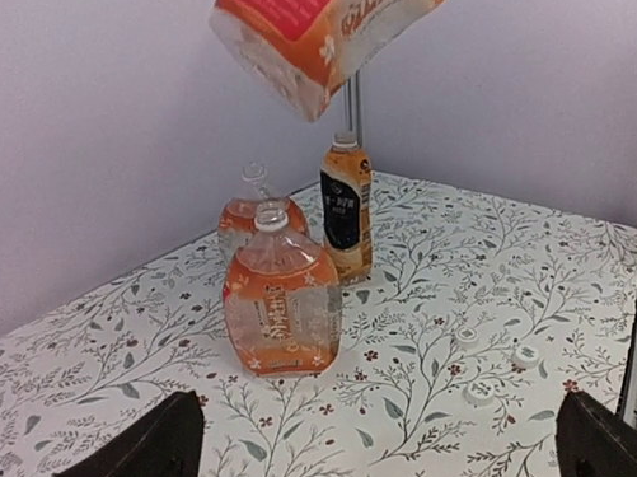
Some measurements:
<question>From the fingertips, how far forward (along the gripper axis) is the white bottle cap near column 524, row 356?
(A) 26.7 centimetres
(B) 15.7 centimetres</question>
<answer>A</answer>
<question>left or right for the white bottle cap near column 524, row 356
(A) right
(B) left</question>
<answer>A</answer>
